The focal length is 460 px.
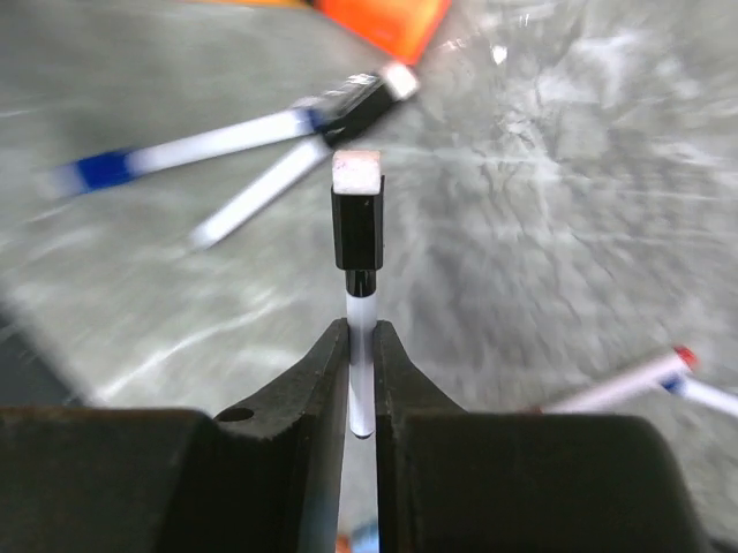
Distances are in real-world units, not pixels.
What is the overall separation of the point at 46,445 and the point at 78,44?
0.18 metres

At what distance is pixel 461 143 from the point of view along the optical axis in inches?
6.65

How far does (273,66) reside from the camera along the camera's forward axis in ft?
0.53

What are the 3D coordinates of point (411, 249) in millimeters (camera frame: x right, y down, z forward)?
(14, -11, 192)

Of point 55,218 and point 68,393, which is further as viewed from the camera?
point 68,393

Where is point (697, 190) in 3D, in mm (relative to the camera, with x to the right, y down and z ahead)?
(121, -32, 170)

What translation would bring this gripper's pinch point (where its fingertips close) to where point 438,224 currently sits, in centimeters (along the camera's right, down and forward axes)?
(3.0, -3.9, 3.6)

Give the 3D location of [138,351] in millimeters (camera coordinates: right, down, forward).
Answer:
(-124, 40, 234)

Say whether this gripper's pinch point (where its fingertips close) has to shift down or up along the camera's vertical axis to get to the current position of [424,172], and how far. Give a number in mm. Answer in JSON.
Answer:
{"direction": "up", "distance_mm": 58}

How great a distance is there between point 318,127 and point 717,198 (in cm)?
15.3

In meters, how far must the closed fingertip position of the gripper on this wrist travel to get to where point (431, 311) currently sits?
0.06

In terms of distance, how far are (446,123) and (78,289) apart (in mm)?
189

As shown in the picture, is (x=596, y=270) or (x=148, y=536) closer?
(x=148, y=536)

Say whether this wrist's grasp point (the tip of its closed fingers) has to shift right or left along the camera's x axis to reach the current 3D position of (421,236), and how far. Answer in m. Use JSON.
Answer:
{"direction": "right", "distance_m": 0.023}

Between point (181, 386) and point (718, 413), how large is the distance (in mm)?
275

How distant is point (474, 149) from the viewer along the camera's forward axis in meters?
0.17

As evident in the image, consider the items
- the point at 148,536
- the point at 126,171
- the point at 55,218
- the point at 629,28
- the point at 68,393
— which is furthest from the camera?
the point at 68,393

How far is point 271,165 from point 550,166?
0.353 ft

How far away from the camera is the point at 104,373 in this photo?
24.3cm

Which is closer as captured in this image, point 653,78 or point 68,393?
point 653,78

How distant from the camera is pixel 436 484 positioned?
3.0cm

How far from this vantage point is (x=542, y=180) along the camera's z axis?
6.81 inches

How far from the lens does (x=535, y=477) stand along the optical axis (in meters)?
0.03

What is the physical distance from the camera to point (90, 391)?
0.25 meters

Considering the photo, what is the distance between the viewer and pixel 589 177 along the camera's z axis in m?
0.17

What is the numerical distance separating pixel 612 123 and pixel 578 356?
10.6 centimetres

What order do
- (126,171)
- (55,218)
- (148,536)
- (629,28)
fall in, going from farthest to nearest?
1. (55,218)
2. (126,171)
3. (629,28)
4. (148,536)
